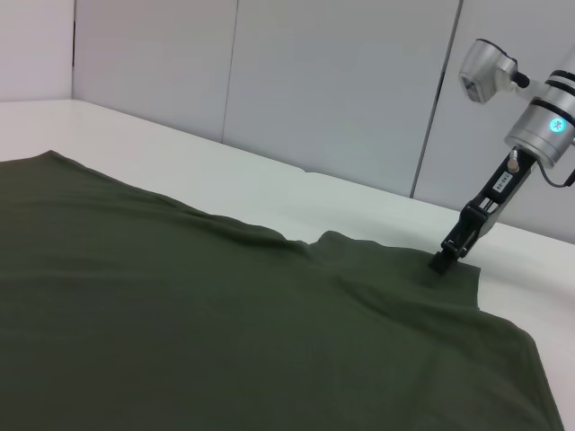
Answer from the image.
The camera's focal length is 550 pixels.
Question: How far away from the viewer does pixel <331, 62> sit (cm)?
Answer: about 91.6 cm

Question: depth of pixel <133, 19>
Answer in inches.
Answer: about 42.3 in

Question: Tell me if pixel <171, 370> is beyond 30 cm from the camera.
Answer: yep

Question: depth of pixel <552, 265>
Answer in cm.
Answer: about 70.8 cm

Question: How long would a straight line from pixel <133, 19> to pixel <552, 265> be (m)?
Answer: about 0.859 m

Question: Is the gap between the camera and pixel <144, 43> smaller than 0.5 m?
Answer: nope

